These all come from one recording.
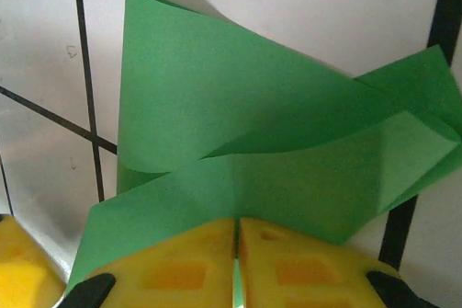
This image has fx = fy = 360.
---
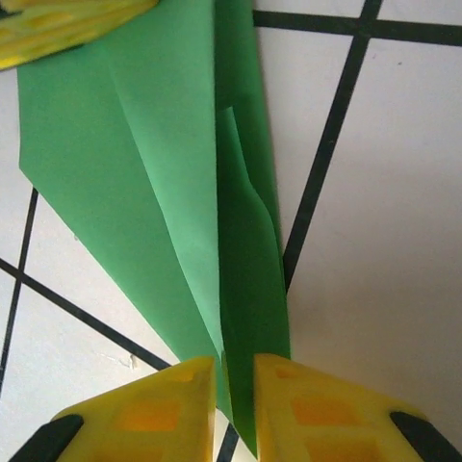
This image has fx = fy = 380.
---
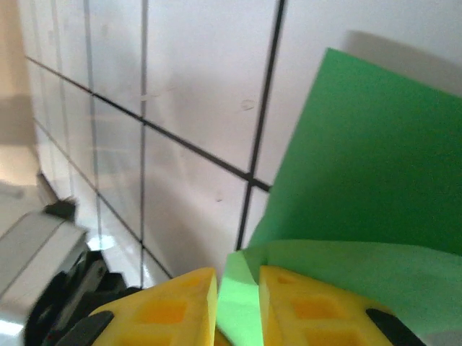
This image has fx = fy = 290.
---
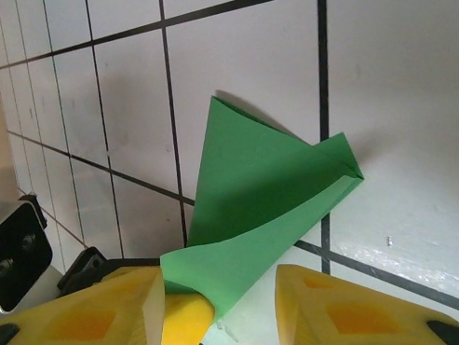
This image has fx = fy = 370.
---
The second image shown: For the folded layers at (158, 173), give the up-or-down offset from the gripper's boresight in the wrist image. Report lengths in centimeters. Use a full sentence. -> To bring the jaws onto the folded layers at (158, 173) vertically in the wrist view, the gripper should travel 4.0 centimeters up.
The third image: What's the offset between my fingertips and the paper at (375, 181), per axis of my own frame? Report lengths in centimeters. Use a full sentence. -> Relative to the gripper's fingertips, the paper at (375, 181) is positioned 3.8 centimeters right, 3.6 centimeters up and 0.1 centimeters forward.
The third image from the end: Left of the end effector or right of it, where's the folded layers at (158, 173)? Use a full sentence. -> Aligning the TCP with the folded layers at (158, 173) requires a shift to the left.
